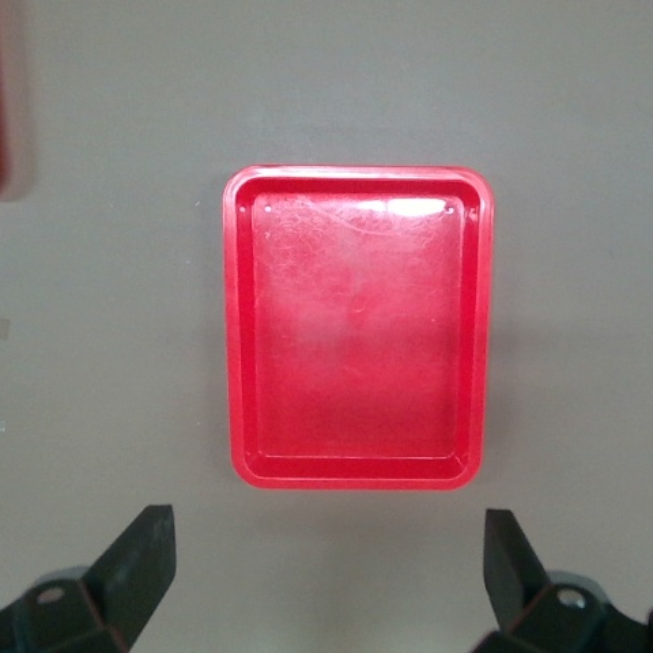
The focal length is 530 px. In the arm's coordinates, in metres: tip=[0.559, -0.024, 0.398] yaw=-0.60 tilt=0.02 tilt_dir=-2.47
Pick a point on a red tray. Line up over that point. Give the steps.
Red tray: pixel (358, 265)
Going straight down, the gripper lands at: (357, 334)
Gap right in the picture ~ 0.001 m
Gap up in the picture ~ 0.072 m
Picture right, in the arm's axes = (cos(yaw), sin(yaw)) = (cos(-0.60), sin(-0.60)) = (0.825, -0.565)
Picture up, in the arm's axes = (-sin(yaw), cos(yaw)) = (0.565, 0.825)
Move = gap right * picture right + gap up * picture up = 0.001 * (0.825, -0.565) + 0.072 * (0.565, 0.825) = (0.042, 0.059) m
Target = tip + move = (0.559, -0.024) + (0.042, 0.059) = (0.601, 0.035) m
Distance to move = sqrt(0.042**2 + 0.059**2) = 0.072 m
Already lined up (within 0.02 m)? 0.072 >= 0.02, so no
